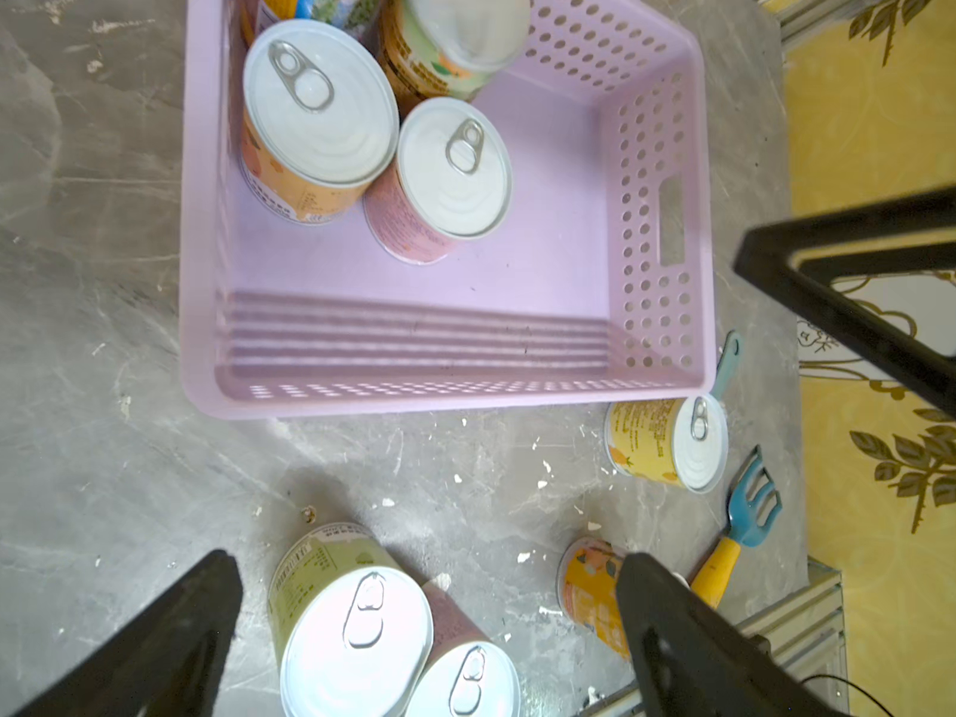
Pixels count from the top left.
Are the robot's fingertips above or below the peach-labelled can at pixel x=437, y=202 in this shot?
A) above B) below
B
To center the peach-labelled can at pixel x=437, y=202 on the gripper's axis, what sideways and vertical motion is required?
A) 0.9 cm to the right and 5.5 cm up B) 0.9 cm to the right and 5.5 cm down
A
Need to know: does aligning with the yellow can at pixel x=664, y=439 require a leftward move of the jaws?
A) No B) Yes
A
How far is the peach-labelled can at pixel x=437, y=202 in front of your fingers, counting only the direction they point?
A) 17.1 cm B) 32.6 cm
A
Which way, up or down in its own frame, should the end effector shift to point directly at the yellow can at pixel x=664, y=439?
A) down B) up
A
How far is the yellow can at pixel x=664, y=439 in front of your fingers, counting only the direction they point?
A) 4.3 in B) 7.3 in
B
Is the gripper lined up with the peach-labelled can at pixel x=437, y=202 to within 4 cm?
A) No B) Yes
A
